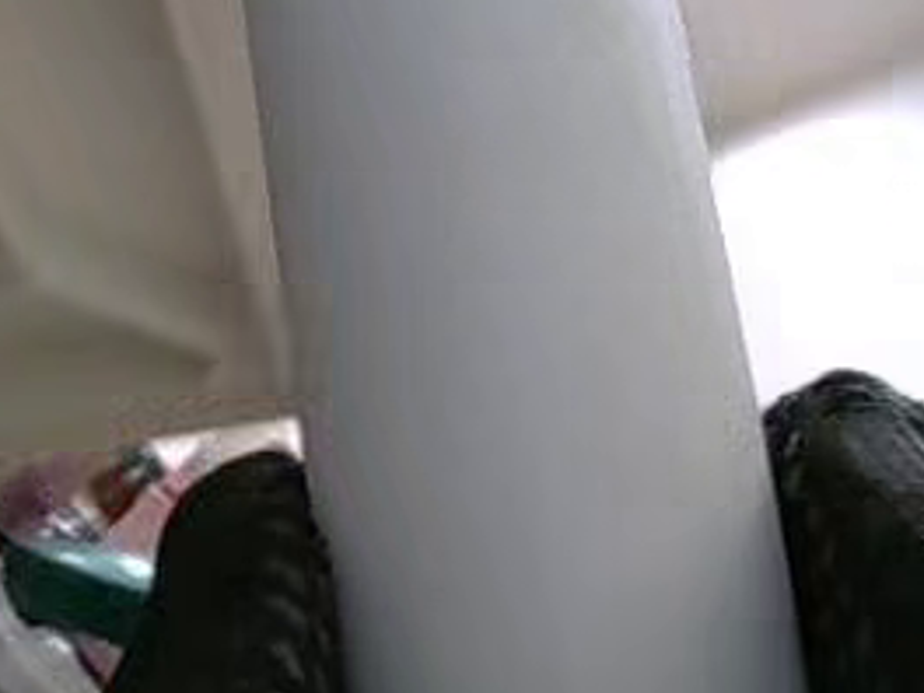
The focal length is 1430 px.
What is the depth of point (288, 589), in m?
0.078
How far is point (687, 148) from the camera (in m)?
0.090
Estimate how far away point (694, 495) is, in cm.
7.9
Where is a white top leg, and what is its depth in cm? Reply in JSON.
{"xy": [495, 523], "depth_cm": 7.9}
